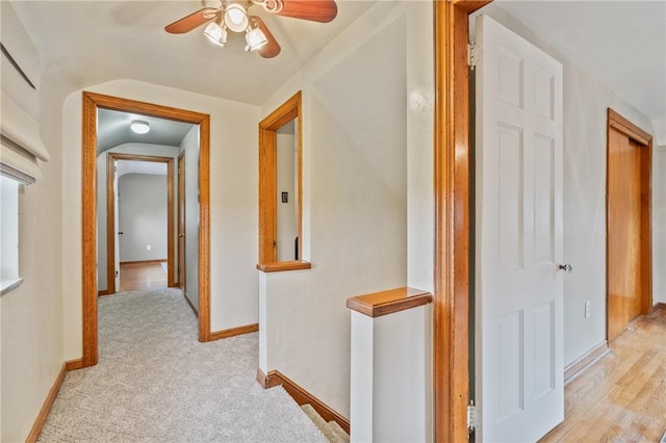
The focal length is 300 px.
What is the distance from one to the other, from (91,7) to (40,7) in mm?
198

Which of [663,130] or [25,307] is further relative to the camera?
[663,130]

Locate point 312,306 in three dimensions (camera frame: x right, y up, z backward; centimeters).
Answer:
(-15, -63, -227)

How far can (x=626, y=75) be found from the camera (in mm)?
2518

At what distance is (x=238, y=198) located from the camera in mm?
2979

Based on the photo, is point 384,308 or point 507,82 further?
point 507,82

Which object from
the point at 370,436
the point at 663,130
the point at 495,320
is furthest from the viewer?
the point at 663,130

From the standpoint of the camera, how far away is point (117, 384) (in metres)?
2.03

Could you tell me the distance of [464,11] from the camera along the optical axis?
1.24 meters

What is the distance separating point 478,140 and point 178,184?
14.7 feet

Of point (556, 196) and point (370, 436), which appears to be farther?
point (556, 196)

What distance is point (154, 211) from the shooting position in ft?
25.2

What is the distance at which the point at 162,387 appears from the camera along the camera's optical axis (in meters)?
1.98

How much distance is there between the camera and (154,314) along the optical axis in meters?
3.48

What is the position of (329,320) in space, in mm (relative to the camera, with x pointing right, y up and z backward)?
(-28, -777, -2381)

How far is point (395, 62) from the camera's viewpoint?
5.33 ft

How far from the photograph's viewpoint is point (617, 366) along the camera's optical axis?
7.85 feet

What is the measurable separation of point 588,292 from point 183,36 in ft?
11.3

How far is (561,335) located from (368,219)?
1.40 metres

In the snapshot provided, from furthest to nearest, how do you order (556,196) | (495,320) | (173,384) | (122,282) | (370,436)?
1. (122,282)
2. (173,384)
3. (556,196)
4. (495,320)
5. (370,436)

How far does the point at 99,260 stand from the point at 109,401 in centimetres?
329

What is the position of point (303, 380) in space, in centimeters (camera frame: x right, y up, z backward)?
(-21, -114, -219)

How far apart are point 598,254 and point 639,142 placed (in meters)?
1.80
